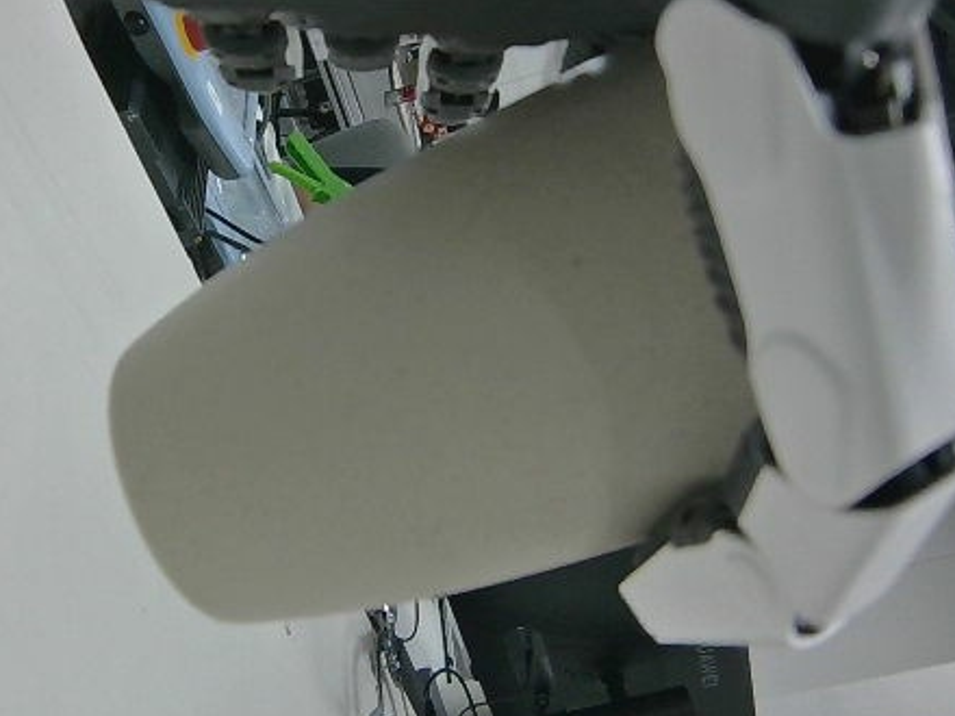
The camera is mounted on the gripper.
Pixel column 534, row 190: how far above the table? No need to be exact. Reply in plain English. Pixel column 534, row 190 is 20 cm above the table.
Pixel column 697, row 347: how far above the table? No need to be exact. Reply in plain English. Relative to the table, the height of pixel column 697, row 347 is 22 cm.
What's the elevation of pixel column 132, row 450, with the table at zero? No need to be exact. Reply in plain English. Measured up from the table, pixel column 132, row 450 is at 14 cm.
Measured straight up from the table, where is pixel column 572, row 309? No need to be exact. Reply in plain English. Relative to the table, the height of pixel column 572, row 309 is 20 cm.
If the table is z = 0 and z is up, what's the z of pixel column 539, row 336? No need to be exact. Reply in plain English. Pixel column 539, row 336 is 20 cm above the table.
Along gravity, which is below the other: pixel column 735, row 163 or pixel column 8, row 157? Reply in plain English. The one that's lower is pixel column 8, row 157.
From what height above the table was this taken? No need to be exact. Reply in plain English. The lens's height over the table is 20 cm.
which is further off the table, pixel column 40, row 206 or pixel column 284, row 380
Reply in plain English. The one that's higher is pixel column 284, row 380.
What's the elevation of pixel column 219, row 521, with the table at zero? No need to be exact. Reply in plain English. Relative to the table, the height of pixel column 219, row 521 is 15 cm.
